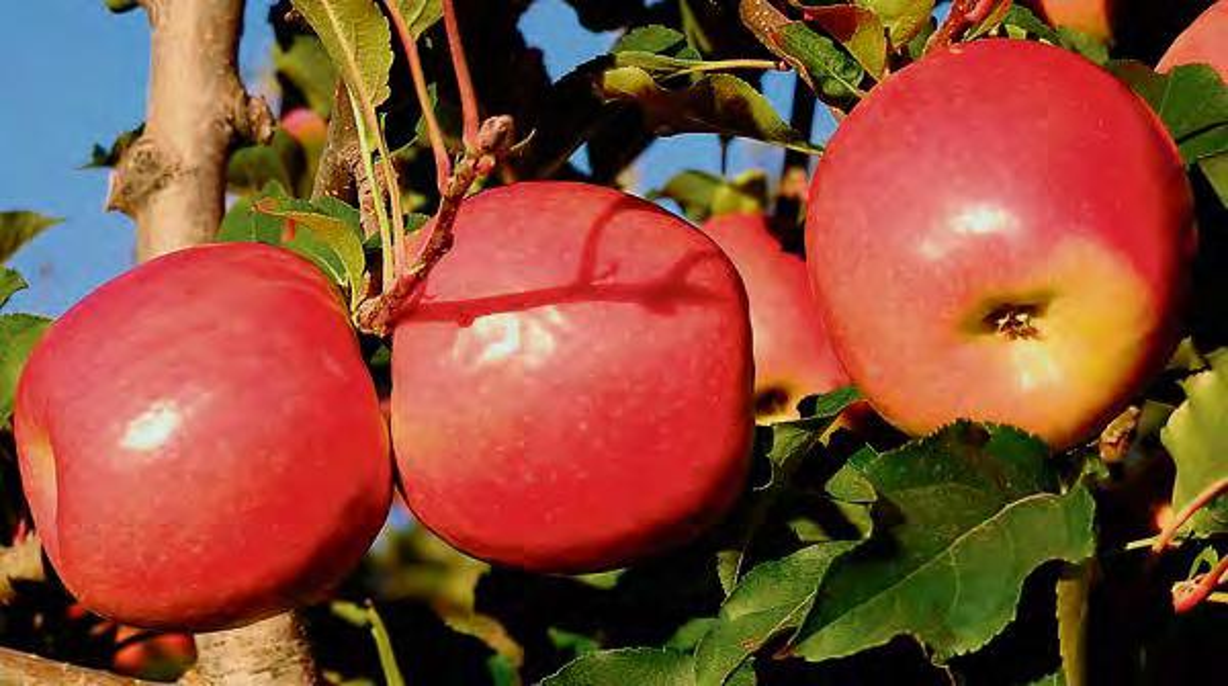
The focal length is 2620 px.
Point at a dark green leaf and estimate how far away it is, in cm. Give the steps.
Position in the image: (948, 543)
Opposite edges: (803, 656), (1048, 465)
Apparent span = sqrt((1048 - 803)^2 + (656 - 465)^2) = 311 px
True span: about 6.0 cm
Distance = focal length * true span / apparent span = 2620 * 6.0 / 311 = 50.5 cm
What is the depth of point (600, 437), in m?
0.53
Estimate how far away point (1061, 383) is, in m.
0.52
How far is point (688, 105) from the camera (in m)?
0.62
